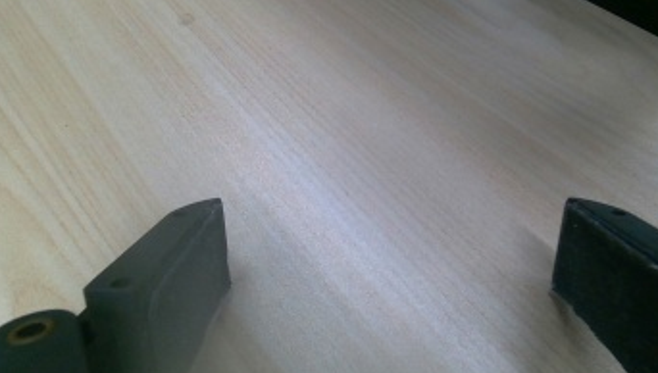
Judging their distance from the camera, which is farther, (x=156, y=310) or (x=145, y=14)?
(x=145, y=14)

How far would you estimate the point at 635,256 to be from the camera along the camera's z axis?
0.07 metres

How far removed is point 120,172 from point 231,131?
33 millimetres

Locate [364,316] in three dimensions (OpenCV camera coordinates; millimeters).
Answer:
(8, 31, 97)

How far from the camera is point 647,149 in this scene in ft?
0.38

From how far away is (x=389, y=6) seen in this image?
0.15 m

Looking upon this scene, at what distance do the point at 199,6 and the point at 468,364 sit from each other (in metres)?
0.15

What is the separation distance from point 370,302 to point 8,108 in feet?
0.42

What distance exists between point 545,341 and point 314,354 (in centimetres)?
5.3

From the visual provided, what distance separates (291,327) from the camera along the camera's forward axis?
9.7cm

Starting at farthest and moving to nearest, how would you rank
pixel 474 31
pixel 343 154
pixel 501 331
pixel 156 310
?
pixel 474 31 → pixel 343 154 → pixel 501 331 → pixel 156 310

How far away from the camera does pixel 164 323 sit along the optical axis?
0.06m

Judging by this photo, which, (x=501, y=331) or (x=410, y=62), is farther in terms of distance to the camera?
(x=410, y=62)

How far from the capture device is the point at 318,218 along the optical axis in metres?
0.11

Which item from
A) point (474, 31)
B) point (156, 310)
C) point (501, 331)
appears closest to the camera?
point (156, 310)

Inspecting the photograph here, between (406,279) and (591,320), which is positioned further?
(406,279)

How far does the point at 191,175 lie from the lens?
0.12 m

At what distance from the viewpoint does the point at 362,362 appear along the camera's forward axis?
92 mm

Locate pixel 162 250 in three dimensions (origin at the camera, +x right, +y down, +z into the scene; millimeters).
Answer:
(-27, 10, 69)

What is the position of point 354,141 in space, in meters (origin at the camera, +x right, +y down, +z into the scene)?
(0.008, -0.013, 0.123)

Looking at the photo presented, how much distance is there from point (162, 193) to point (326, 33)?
0.252ft

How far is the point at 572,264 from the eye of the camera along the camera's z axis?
8.1 centimetres
